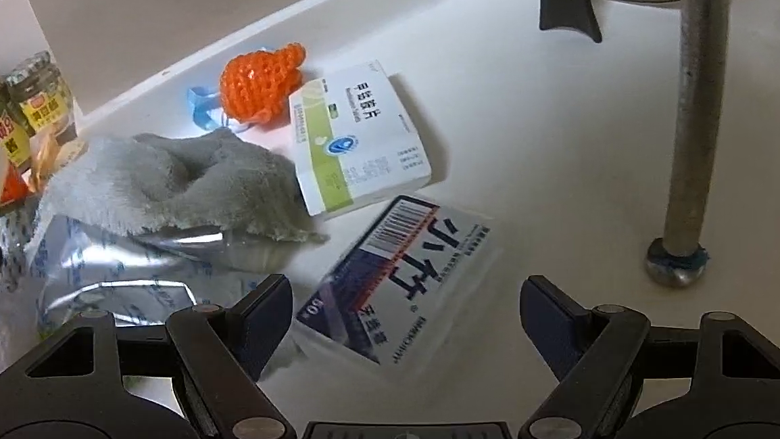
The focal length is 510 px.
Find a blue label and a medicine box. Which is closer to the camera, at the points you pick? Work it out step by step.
Blue label: pixel (408, 284), depth ≈ 18.9 cm
Medicine box: pixel (357, 135), depth ≈ 28.9 cm
Comparison: 18.9 < 28.9
Closer to the camera: blue label
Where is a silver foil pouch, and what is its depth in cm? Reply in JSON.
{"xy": [104, 270], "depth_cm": 18.7}
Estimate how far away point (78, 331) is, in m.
0.075
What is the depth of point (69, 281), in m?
0.184
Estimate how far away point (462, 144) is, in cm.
30.6
